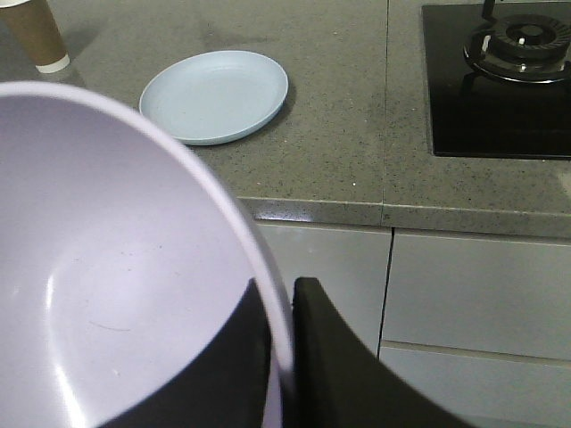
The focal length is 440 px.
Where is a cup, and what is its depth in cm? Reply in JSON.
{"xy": [28, 18], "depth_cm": 72.4}
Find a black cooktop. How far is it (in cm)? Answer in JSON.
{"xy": [500, 102], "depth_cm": 61.0}
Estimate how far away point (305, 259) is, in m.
0.635
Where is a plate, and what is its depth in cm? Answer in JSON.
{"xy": [217, 97], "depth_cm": 68.4}
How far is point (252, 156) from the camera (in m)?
0.597
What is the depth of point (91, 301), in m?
0.159
